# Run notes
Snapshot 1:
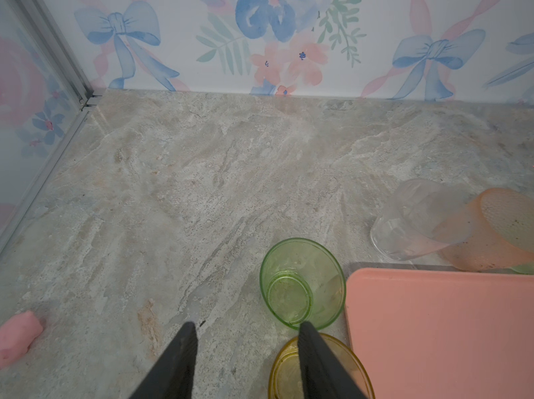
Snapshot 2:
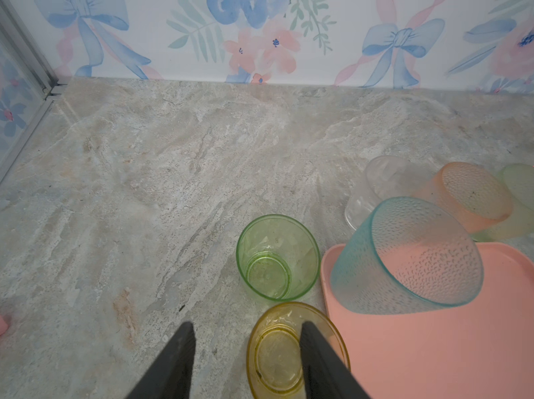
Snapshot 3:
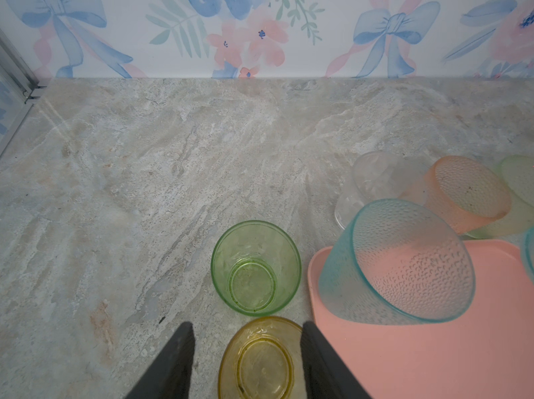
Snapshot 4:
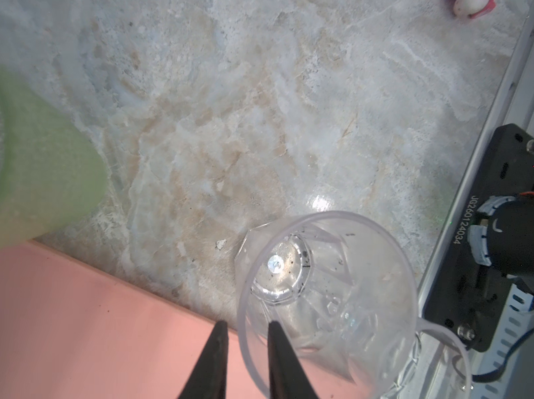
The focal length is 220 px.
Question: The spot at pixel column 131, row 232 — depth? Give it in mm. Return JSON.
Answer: {"estimate_mm": 158}

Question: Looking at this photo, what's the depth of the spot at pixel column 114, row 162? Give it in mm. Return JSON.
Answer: {"estimate_mm": 156}

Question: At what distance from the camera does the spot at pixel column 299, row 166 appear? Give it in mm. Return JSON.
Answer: {"estimate_mm": 192}

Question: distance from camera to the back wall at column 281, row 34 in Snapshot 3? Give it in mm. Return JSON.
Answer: {"estimate_mm": 417}

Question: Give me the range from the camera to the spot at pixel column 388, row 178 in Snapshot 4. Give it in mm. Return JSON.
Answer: {"estimate_mm": 213}

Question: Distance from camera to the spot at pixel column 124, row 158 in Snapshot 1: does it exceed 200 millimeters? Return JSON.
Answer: {"estimate": true}

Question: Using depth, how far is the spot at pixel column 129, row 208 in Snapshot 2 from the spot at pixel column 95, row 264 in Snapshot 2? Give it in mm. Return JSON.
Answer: {"estimate_mm": 73}

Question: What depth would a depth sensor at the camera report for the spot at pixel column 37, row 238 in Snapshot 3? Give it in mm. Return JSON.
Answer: {"estimate_mm": 247}

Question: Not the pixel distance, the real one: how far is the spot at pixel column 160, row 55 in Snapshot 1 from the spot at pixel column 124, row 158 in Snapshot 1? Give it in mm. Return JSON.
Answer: {"estimate_mm": 213}

